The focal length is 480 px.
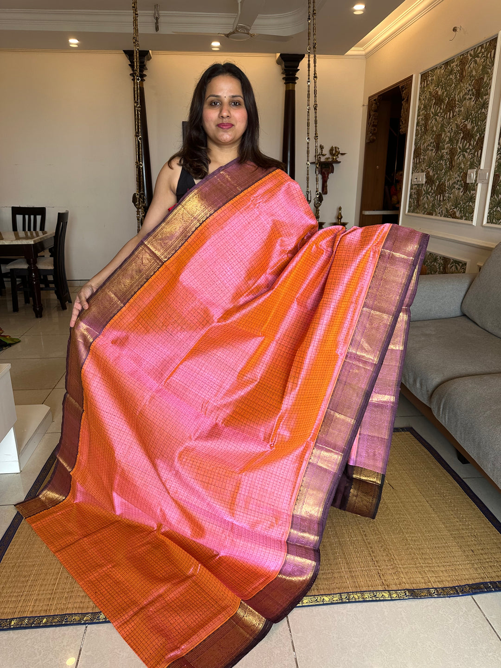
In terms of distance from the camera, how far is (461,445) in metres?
1.69

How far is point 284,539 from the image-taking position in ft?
4.46

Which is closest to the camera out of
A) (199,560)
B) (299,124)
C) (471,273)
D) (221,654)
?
(221,654)

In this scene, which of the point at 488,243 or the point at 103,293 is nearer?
the point at 103,293

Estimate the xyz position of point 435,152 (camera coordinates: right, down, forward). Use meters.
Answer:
(1.47, -1.44, 3.83)

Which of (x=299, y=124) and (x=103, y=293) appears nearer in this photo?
(x=103, y=293)

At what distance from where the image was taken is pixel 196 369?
1.44 meters

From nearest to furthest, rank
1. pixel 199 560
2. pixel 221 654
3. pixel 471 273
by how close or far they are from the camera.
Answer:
pixel 221 654
pixel 199 560
pixel 471 273

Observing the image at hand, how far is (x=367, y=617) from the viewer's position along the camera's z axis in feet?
4.21

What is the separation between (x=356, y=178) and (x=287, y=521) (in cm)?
519

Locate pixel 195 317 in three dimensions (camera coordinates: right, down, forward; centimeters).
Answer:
(-17, -5, 147)

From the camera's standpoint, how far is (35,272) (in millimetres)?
4344

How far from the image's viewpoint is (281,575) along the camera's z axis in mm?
1324

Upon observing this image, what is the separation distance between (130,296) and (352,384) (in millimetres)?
738

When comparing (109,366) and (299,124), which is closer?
(109,366)

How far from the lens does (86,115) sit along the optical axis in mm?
5324

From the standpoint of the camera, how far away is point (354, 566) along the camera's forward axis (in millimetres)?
1449

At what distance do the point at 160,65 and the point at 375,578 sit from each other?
542 cm

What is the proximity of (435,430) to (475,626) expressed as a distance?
109cm

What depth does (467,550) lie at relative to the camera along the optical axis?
1510 millimetres

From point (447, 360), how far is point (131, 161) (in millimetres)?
4595

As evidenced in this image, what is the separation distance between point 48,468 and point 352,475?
1.22 metres

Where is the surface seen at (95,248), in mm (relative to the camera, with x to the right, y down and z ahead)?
(-1844, -1017, 5734)
